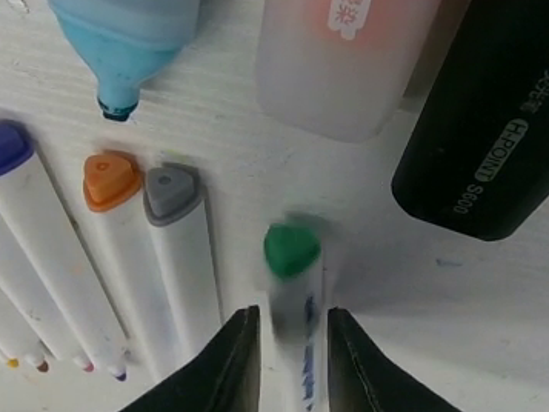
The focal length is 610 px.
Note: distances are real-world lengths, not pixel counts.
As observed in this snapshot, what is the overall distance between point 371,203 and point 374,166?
1.1 cm

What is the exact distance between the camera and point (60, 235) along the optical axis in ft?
0.512

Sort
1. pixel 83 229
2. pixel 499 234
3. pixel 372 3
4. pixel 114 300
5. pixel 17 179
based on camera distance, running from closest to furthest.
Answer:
pixel 372 3
pixel 499 234
pixel 17 179
pixel 83 229
pixel 114 300

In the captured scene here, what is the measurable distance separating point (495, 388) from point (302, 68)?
0.389ft

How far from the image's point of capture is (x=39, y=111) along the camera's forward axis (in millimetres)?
130

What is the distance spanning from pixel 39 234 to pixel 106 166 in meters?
0.035

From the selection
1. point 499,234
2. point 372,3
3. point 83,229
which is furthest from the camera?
point 83,229

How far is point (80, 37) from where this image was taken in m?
0.095

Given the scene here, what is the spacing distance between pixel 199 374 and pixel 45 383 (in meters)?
0.182

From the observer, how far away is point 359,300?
15.0 centimetres

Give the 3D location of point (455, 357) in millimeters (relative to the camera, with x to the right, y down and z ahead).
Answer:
(48, 40, 158)

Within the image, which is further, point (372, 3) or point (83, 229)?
point (83, 229)

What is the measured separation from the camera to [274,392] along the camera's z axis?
20.4cm

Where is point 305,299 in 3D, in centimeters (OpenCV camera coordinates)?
(0.7, 2.1, 13.5)

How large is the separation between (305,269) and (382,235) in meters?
0.018

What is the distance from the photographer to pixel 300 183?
125 millimetres

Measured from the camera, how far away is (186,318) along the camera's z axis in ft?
0.525

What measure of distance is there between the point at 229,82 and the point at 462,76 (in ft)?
0.142

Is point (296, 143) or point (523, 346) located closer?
point (296, 143)

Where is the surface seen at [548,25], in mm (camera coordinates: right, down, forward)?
(34, -22, 73)

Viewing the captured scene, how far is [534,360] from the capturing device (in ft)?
0.490

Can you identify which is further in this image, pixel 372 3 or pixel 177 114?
pixel 177 114

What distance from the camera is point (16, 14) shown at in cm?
11.2
